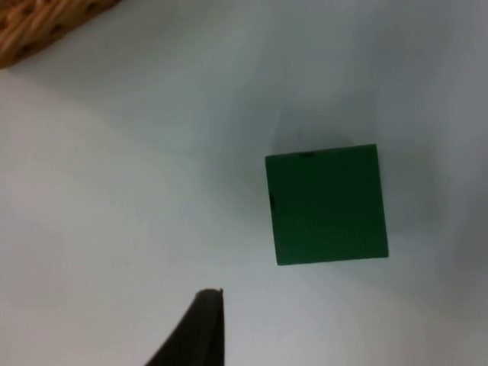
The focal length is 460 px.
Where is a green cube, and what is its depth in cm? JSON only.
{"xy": [325, 200], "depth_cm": 20.2}
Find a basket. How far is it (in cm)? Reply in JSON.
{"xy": [33, 24], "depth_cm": 19.8}
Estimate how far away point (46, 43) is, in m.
0.258
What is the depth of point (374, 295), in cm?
25.1
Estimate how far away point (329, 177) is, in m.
0.202
